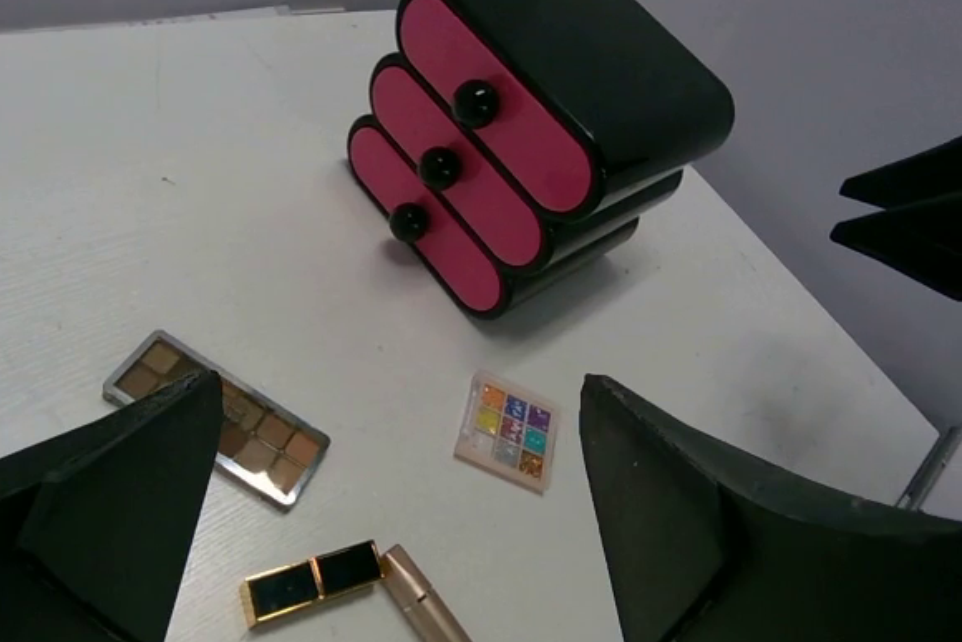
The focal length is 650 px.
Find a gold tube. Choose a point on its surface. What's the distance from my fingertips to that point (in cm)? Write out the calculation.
Where the fingertips would meet: pixel (396, 388), depth ≈ 14.9 cm
Gold tube: pixel (427, 614), depth ≈ 36.4 cm
Forward = object depth - fingertip depth = 36.4 - 14.9 = 21.5 cm
Right of the fingertips ≈ 0.9 cm
Down from the fingertips ≈ 15.2 cm
Straight-line distance = sqrt(forward^2 + right^2 + down^2) = sqrt(21.5^2 + 0.9^2 + 15.2^2) = 26.3 cm
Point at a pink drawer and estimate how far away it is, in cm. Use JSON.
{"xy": [541, 155], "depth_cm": 40.6}
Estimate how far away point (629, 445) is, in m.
0.11
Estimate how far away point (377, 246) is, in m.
0.52
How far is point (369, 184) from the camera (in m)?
0.54
